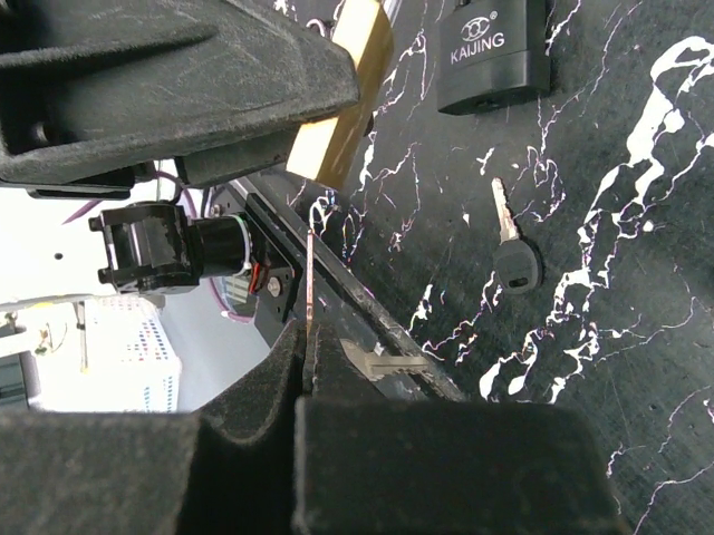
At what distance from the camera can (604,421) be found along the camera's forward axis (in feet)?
0.783

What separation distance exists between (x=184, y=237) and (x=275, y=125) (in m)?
0.364

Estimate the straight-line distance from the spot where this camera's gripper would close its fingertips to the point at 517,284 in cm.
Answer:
15.3

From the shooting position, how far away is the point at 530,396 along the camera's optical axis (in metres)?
0.269

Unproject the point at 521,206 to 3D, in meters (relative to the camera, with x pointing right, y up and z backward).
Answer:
(0.087, 0.032, -0.260)

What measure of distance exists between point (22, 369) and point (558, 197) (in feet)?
5.182

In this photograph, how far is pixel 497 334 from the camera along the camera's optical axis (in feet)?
0.926

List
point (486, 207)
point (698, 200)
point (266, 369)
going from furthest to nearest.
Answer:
point (486, 207) → point (698, 200) → point (266, 369)

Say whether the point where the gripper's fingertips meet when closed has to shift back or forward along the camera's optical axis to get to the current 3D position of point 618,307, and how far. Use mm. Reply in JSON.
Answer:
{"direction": "forward", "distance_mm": 79}

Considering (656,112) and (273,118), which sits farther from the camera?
(656,112)

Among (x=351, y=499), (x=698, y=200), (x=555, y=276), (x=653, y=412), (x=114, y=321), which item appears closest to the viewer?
(x=351, y=499)

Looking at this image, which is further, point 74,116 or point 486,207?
point 486,207

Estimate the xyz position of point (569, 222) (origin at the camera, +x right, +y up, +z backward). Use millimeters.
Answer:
(103, 22, -241)

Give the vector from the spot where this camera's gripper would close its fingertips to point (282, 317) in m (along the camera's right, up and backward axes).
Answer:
(-0.059, -0.030, -0.328)

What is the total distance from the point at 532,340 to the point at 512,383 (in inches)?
1.21

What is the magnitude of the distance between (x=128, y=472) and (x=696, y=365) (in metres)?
0.236

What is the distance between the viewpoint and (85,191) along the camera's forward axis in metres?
0.142

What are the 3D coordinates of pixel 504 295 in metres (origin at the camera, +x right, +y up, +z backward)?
(0.083, -0.016, -0.276)

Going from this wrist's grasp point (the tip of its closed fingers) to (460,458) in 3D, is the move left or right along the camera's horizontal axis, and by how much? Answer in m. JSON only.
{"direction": "right", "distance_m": 0.022}

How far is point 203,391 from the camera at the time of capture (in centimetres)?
70.5

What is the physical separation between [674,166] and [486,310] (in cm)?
11.9

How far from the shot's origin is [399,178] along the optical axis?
0.329 metres

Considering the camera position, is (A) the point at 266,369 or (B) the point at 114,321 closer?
(A) the point at 266,369

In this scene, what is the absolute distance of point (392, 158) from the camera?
1.093ft

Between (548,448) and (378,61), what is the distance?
0.111 meters

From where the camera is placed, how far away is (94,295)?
419mm

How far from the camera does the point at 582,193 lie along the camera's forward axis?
23.4 cm
